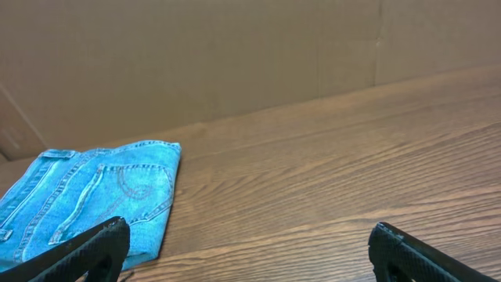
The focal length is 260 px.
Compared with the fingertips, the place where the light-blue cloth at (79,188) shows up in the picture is higher.
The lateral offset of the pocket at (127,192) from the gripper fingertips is 17.3 centimetres to the left.
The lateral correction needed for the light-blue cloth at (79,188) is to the left.
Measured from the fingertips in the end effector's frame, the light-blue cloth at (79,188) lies 25.1 centimetres to the left, 15.1 centimetres down and 22.9 centimetres forward.
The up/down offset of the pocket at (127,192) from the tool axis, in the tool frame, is 14.9 centimetres down.
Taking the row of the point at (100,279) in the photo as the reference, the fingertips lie above it.
